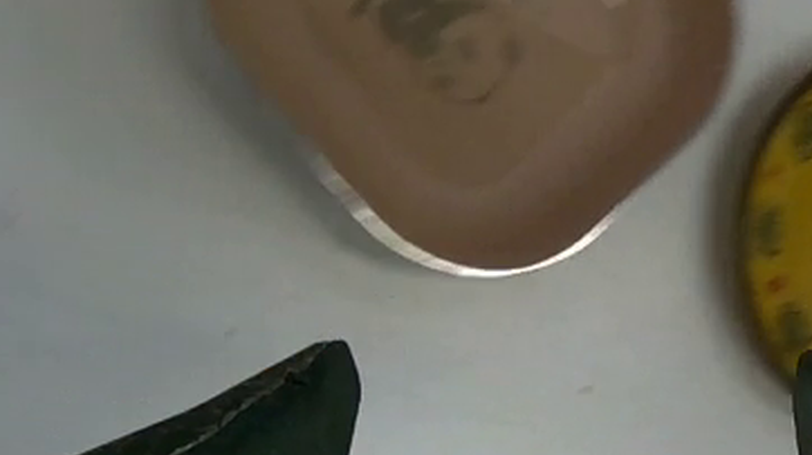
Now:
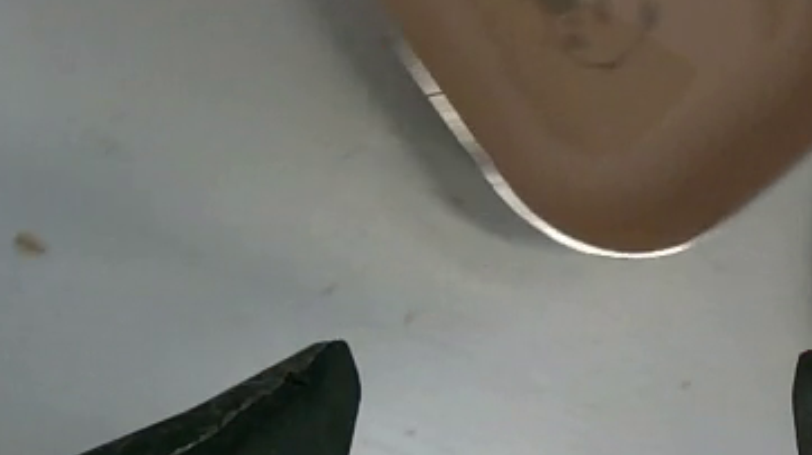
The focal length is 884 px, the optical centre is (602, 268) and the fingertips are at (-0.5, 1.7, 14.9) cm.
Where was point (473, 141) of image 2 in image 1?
[343, 183]
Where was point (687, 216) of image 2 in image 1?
[564, 230]
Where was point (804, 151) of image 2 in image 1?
[661, 160]
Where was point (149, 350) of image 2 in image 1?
[65, 406]
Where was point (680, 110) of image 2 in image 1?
[552, 134]
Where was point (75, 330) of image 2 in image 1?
out of view
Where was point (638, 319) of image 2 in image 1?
[534, 333]
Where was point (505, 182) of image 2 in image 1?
[378, 218]
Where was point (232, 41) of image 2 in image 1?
[112, 115]
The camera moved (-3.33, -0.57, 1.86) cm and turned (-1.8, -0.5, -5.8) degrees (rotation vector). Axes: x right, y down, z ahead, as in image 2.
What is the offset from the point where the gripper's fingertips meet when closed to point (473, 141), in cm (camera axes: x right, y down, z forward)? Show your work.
Match in image 1: (343, 183)
Lens distortion: small
With the camera's turn undone = (343, 183) rotated by (1.8, 0.5, 5.8) degrees = (362, 130)
Parallax in x = 362 - 473 = -111 px
Pixels from centre = 362 - 602 = -240 px
Depth = (focal length × move right - pixels from centre × move ahead) / parallax = (884 × (-3.33) - (-240) × 1.86) / (-111) = (-2943.72 - (-446.4)) / (-111) = -2497.32 / (-111) = 22.5 cm
Right of the camera = (x - centre x) × depth / focal length = (473 - 602) × 22.5 / 884 = -3.3 cm
Down from the camera = (y - centre y) × depth / focal length = (141 - 268) × 22.5 / 884 = -3.2 cm
From the fingertips = (right, down, depth) - fingertips = (-3.3, -3.2, 22.5) - (-0.5, 1.7, 14.9) = (-2.8, -4.9, 7.6) cm
Would the fingertips close on that exact spot? no
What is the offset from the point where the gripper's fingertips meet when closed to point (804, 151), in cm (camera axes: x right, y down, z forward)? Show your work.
Match in image 1: (661, 160)
Lens distortion: small
With the camera's turn undone = (661, 160) rotated by (1.8, 0.5, 5.8) degrees = (681, 139)
Parallax in x = 681 - 804 = -123 px
Pixels from centre = 681 - 602 = 79 px
Depth = (focal length × move right - pixels from centre × move ahead) / parallax = (884 × (-3.33) - 79 × 1.86) / (-123) = (-2943.72 - 146.94) / (-123) = -3090.66 / (-123) = 25.1 cm
Right of the camera = (x - centre x) × depth / focal length = (804 - 602) × 25.1 / 884 = 5.7 cm
Down from the camera = (y - centre y) × depth / focal length = (151 - 268) × 25.1 / 884 = -3.3 cm
From the fingertips = (right, down, depth) - fingertips = (5.7, -3.3, 25.1) - (-0.5, 1.7, 14.9) = (6.2, -5.0, 10.2) cm
Would the fingertips close on that exact spot? no
